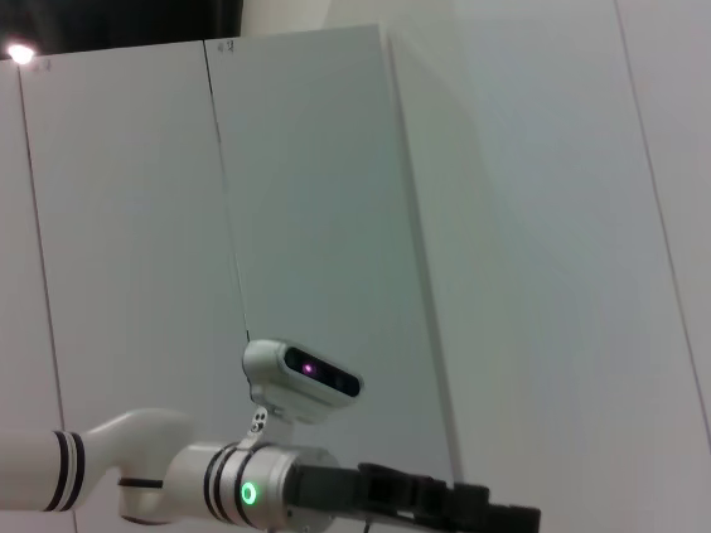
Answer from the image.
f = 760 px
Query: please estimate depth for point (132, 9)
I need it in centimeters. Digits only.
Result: 375.0
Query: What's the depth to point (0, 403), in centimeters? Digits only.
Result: 145.3
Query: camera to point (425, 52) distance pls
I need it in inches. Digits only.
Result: 53.5
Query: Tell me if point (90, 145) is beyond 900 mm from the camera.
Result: Yes.
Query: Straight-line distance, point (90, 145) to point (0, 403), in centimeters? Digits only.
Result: 51.5
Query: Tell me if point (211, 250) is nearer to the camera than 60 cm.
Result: No.
